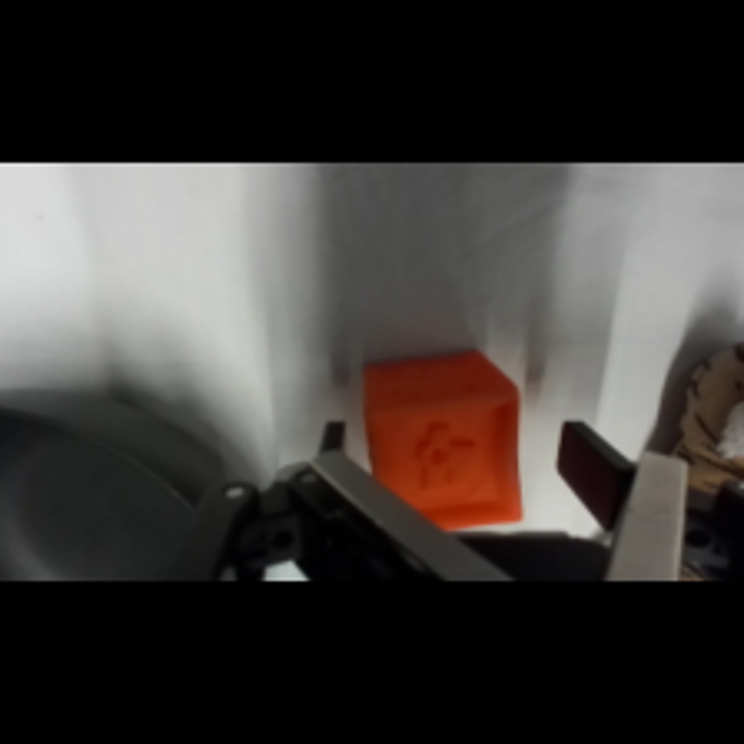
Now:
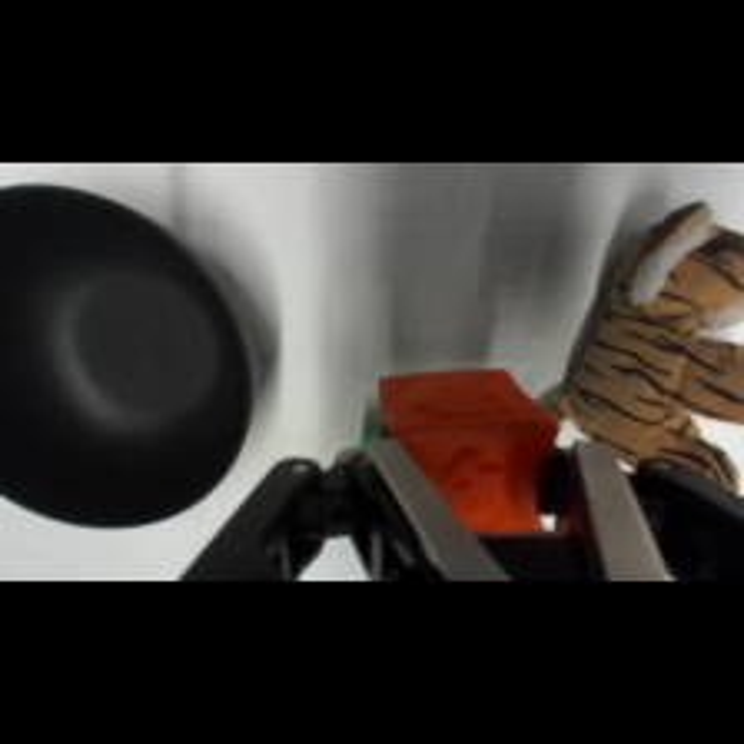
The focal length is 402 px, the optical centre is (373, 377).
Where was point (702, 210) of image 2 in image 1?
out of view
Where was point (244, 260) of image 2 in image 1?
[224, 408]
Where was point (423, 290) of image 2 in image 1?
hidden
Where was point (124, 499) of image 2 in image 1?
out of view
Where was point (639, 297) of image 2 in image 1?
[737, 450]
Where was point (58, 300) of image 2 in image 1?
out of view
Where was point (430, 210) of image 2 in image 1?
[455, 335]
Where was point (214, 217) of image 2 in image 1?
[181, 361]
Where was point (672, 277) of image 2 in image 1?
out of view
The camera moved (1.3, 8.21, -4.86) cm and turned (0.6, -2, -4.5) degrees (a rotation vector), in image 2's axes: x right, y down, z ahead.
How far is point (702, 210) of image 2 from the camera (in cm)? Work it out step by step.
In image 1: out of view, so can't triangulate
Depth ≈ 18.2 cm
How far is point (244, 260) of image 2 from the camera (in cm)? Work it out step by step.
In image 1: (224, 408)
Lens distortion: small
With the camera's turn undone = (224, 408) rotated by (-0.6, 2, 4.5) degrees = (238, 401)
Parallax in y = 401 − 260 = 141 px
Pixels from centre = 401 − 377 = 24 px
Depth = (focal length × move down − pixels from centre × move ahead) / parallax = (402 × 8.21 − 24 × (-4.86)) / 141 = (3300.42 − (-116.64)) / 141 = 3417.06 / 141 = 24.2 cm
